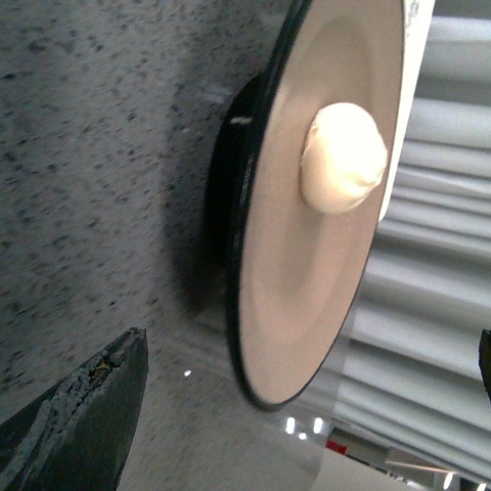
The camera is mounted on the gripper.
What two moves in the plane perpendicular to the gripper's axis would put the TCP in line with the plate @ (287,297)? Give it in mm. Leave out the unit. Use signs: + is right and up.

1, -72

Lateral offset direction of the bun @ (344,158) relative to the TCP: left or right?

right

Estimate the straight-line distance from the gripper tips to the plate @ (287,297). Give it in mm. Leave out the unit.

137

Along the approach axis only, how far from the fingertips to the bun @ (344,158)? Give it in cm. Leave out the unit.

11.6

